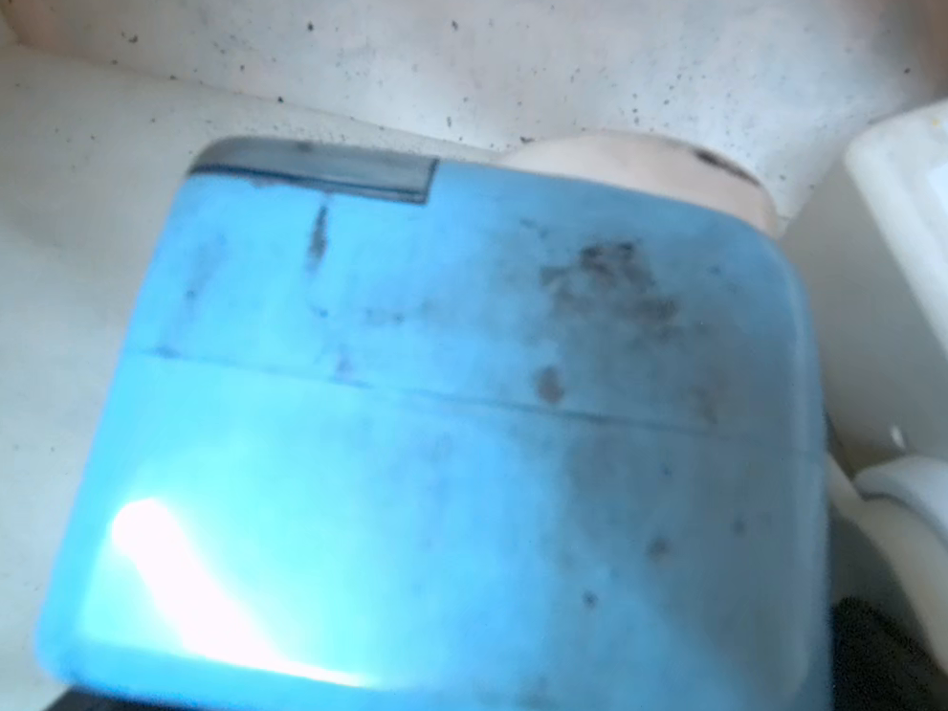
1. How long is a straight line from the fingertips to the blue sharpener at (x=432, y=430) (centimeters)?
About 4.3 centimeters from the blue sharpener at (x=432, y=430).
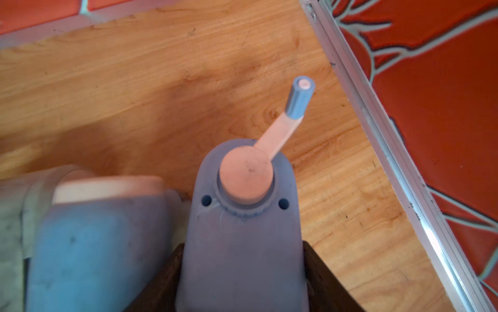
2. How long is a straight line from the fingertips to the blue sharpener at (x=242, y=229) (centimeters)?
About 2.1 centimeters from the blue sharpener at (x=242, y=229).
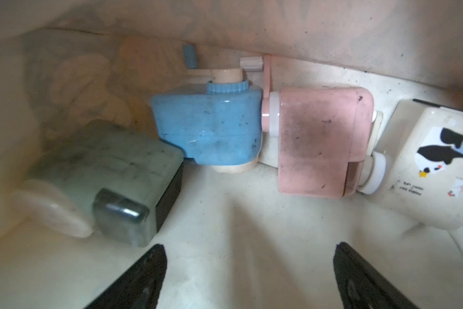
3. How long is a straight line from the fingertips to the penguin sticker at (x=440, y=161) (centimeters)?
About 13.9 centimeters from the penguin sticker at (x=440, y=161).
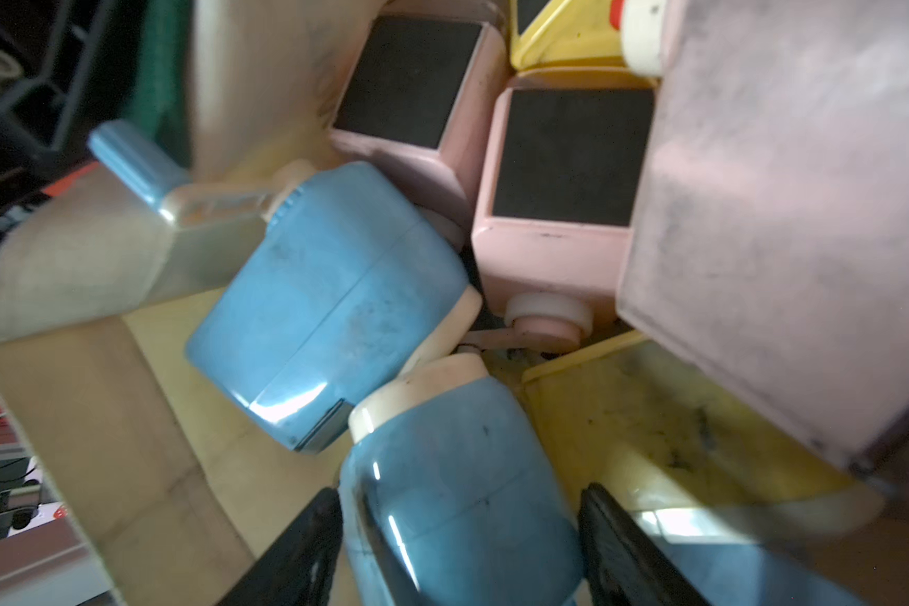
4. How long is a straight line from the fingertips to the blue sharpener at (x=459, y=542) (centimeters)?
About 1.6 centimeters from the blue sharpener at (x=459, y=542).
